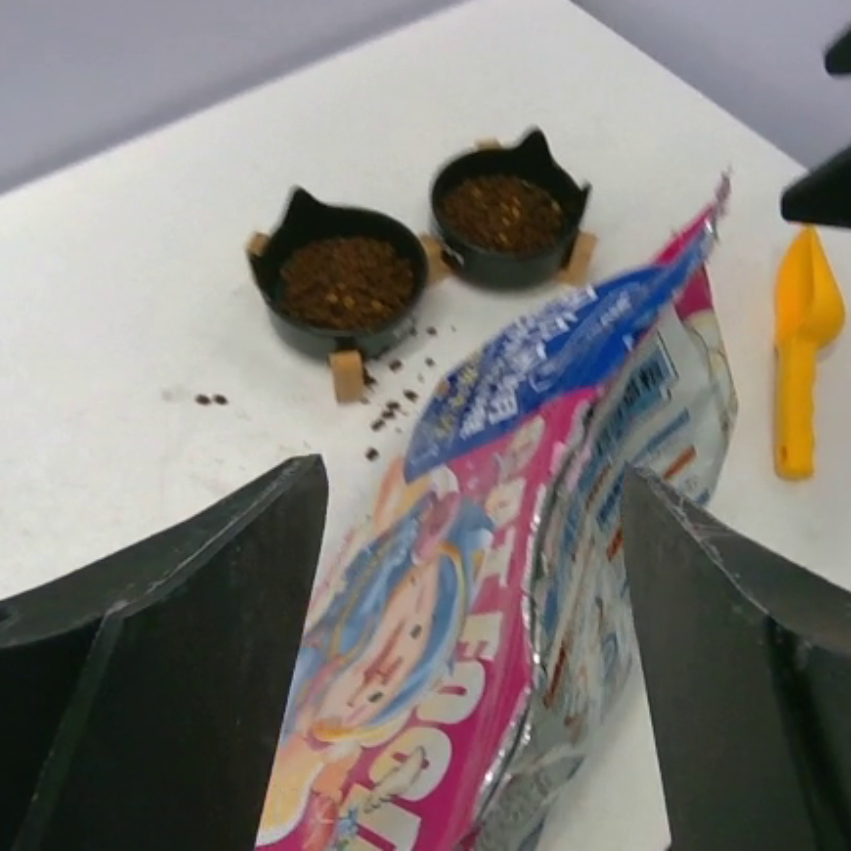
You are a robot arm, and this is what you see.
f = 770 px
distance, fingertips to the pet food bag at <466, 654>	10.0 cm
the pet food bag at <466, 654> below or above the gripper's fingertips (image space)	below
